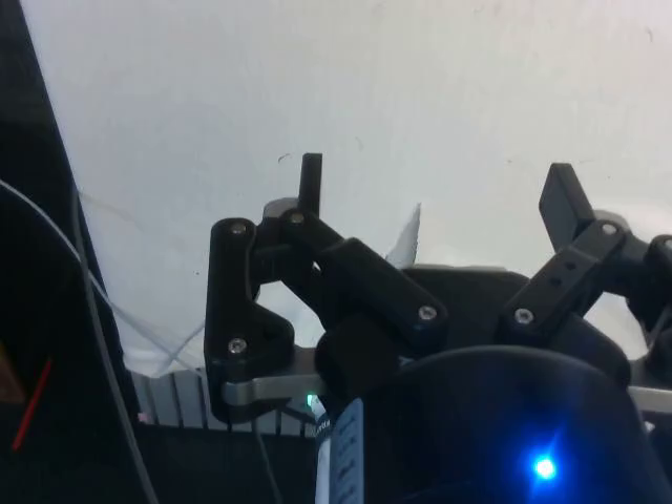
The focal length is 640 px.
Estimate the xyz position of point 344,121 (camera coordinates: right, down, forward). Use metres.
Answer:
(0.007, -0.135, 0.608)

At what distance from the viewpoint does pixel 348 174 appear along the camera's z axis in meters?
0.653

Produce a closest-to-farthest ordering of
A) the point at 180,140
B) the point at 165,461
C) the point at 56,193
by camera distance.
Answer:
the point at 180,140
the point at 165,461
the point at 56,193

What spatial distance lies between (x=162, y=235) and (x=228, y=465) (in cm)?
47.2

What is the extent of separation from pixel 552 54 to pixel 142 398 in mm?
769

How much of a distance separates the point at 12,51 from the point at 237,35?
34.97 inches

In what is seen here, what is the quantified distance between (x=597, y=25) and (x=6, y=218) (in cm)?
109.1

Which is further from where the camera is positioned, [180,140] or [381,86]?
[180,140]

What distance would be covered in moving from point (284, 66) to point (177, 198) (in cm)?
20.5

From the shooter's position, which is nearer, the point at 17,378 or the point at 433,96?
the point at 433,96

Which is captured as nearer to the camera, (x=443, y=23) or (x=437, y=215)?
(x=443, y=23)

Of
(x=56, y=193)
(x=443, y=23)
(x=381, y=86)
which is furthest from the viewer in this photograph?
(x=56, y=193)

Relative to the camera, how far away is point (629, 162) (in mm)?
620

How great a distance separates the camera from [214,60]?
57.2cm

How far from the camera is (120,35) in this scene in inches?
22.07

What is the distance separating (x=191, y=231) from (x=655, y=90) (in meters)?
0.487

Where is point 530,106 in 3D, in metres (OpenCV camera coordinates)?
(0.175, -0.142, 0.584)

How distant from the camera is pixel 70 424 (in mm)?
1083

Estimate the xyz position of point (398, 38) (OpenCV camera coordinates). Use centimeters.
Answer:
(5.1, -19.1, 54.5)

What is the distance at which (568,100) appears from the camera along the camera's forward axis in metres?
0.577

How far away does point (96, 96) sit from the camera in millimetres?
607

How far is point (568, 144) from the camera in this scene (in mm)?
610

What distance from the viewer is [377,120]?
0.604 meters
